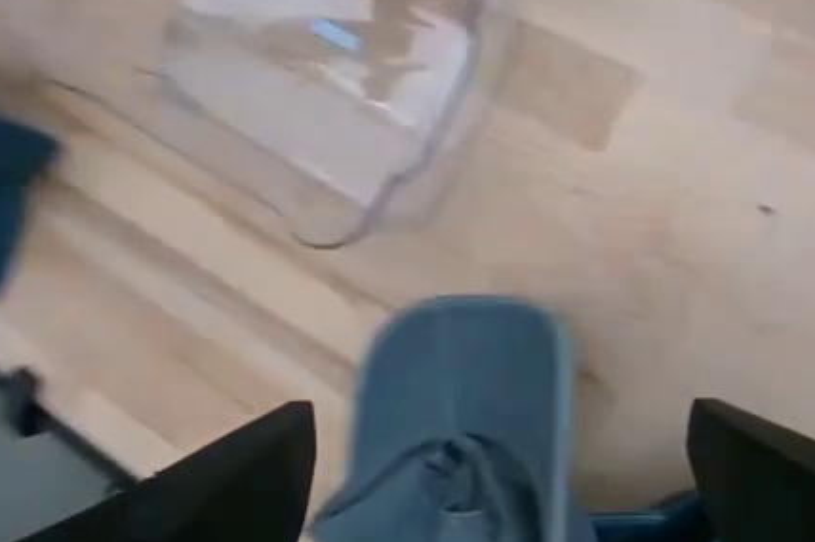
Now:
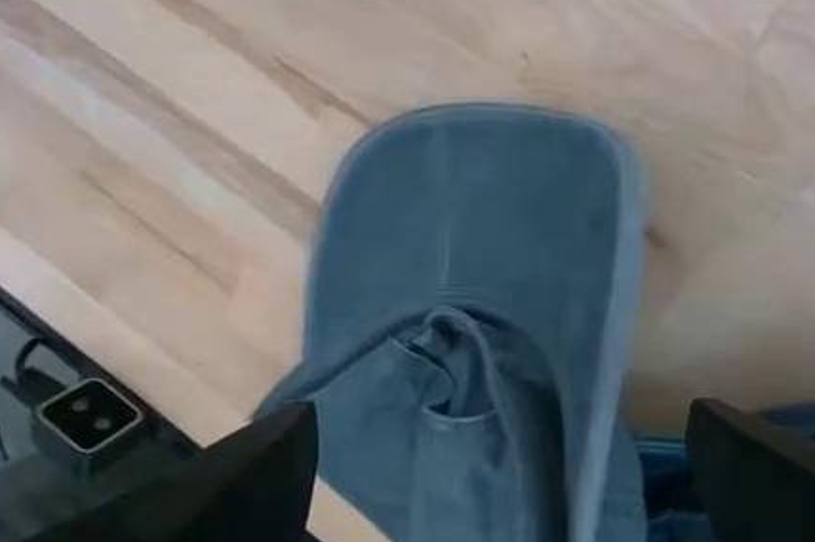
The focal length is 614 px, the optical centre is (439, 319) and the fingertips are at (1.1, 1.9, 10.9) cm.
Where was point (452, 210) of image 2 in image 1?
[453, 365]
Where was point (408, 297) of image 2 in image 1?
[425, 428]
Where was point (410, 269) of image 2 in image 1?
[426, 407]
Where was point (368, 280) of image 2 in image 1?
[395, 417]
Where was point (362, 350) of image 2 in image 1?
[392, 468]
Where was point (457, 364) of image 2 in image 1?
[462, 474]
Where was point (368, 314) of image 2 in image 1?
[397, 441]
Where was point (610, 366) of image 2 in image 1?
[561, 469]
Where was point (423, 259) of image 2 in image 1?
[434, 400]
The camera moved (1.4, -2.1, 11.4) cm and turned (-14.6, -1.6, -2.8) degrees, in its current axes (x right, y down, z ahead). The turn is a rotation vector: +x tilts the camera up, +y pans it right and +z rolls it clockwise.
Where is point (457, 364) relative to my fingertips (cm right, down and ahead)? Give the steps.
Match in image 1: (462, 474)
Lens distortion: small
Corrected for the turn = (462, 474) rotated by (14.6, 1.6, 2.8) degrees = (475, 316)
Parallax in y = 316 - 364 = -48 px
Pixels from centre = 316 - 319 = -3 px
Depth = (focal length * move down - pixels from centre * move ahead) / parallax = (614 * (-2.1) - (-3) * 11.4) / (-48) = (-1289.4 - (-34.2)) / (-48) = -1255.2 / (-48) = 26.2 cm
Right of the camera = (x - centre x) * depth / focal length = (457 - 439) * 26.2 / 614 = 0.8 cm
Down from the camera = (y - centre y) * depth / focal length = (364 - 319) * 26.2 / 614 = 1.9 cm
From the fingertips = (right, down, depth) - fingertips = (0.8, 1.9, 26.2) - (1.1, 1.9, 10.9) = (-0.3, 0.0, 15.3) cm
Would closing now pinch that exact spot? no
